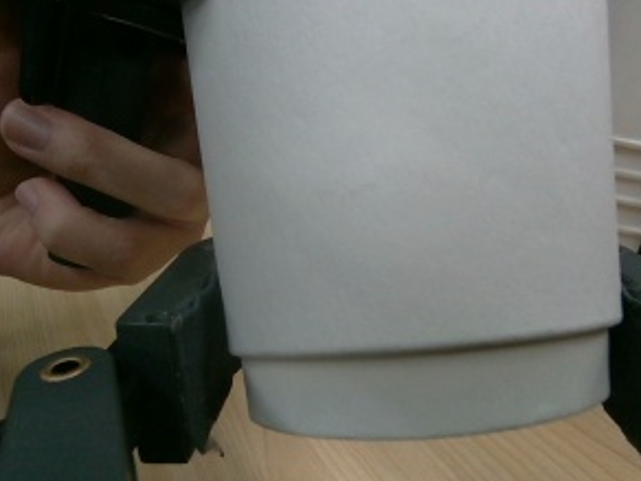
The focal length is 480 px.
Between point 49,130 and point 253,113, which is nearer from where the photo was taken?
point 253,113

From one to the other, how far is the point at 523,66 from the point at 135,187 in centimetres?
12.8

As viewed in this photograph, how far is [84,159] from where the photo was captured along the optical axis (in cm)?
14.6

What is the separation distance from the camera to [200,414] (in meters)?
0.074

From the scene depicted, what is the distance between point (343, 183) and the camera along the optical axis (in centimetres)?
6.0

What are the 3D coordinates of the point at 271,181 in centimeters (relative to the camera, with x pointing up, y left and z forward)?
(0.8, 0.6, 6.4)

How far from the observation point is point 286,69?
61 mm

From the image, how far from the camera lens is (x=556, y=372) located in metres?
0.061

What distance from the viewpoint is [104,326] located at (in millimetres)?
296

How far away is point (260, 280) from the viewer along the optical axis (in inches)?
2.61

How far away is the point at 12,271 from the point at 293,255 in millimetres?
155

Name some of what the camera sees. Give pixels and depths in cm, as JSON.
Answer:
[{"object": "cup", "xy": [394, 174], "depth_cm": 5.9}]

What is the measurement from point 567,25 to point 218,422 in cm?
21.8

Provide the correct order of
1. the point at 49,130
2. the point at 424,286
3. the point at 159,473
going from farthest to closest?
the point at 159,473
the point at 49,130
the point at 424,286

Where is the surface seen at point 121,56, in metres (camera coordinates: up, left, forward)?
(0.054, 0.058, 0.145)

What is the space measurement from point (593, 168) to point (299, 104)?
42mm

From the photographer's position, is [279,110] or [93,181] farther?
[93,181]

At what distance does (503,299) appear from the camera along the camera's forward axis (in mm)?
58
